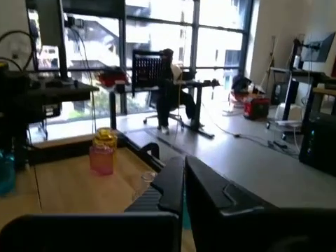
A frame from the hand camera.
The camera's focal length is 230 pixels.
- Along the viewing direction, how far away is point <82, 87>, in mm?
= 1106
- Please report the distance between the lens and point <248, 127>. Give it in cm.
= 395.6
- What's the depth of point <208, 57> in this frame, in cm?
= 490.6
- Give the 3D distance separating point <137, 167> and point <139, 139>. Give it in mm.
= 2670
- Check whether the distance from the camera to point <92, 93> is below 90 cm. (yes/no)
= No
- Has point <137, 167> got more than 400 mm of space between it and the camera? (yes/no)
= Yes
